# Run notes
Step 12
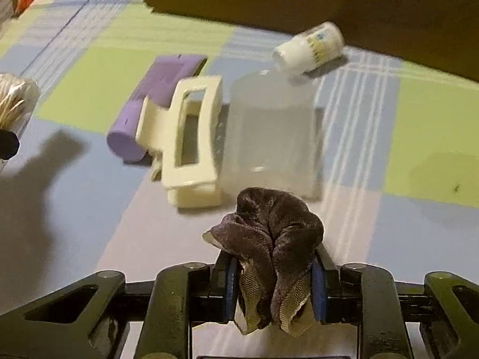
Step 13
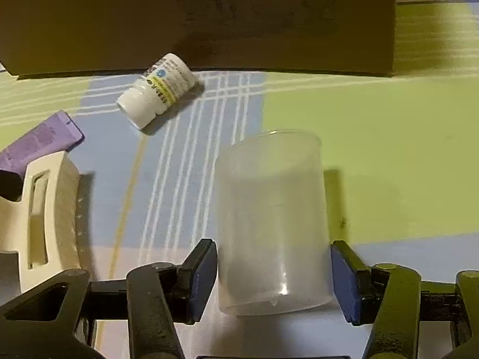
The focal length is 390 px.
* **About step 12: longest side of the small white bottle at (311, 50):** 50 millimetres.
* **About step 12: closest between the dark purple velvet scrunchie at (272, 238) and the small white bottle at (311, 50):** The dark purple velvet scrunchie.
